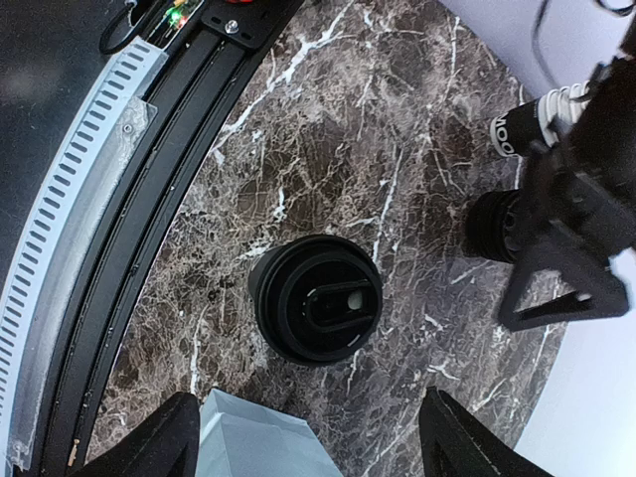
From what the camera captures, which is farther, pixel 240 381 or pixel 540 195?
pixel 240 381

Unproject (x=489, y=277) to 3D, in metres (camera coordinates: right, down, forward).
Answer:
(0.251, 0.054, 0.427)

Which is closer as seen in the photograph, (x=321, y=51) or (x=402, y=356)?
(x=321, y=51)

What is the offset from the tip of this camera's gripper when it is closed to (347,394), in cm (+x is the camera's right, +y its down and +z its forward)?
(4.3, 12.1, 25.9)

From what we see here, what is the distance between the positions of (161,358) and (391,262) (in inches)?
10.04

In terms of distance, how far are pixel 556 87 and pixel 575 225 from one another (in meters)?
0.563

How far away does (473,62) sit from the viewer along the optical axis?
0.411 metres

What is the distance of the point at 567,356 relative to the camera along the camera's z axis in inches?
20.71

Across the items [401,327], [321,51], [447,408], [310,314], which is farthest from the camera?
[401,327]

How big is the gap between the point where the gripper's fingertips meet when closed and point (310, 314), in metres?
0.110

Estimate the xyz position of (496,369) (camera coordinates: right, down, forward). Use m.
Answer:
(0.291, 0.202, 0.447)

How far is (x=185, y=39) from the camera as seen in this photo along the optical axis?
0.278 meters

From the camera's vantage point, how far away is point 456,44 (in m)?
0.399

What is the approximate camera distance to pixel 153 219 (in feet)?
0.931

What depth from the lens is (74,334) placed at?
0.846 ft

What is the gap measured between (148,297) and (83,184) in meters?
0.117

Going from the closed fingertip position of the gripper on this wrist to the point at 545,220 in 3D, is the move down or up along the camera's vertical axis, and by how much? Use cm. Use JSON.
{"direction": "up", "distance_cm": 6.0}

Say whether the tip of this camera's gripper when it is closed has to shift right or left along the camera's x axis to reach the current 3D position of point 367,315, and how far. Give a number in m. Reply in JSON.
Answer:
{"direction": "right", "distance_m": 0.038}

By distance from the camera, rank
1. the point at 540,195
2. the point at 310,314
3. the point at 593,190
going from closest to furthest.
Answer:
the point at 593,190, the point at 540,195, the point at 310,314

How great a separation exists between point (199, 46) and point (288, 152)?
140 millimetres

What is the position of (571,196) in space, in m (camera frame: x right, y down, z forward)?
(0.106, -0.017, 0.108)

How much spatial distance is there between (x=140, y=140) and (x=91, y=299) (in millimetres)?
149

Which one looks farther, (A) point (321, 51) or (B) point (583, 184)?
(A) point (321, 51)

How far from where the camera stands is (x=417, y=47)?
1.224 feet

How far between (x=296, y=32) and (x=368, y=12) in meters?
0.106

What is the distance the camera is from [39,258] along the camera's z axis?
237 mm

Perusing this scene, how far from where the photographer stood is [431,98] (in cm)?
38.1
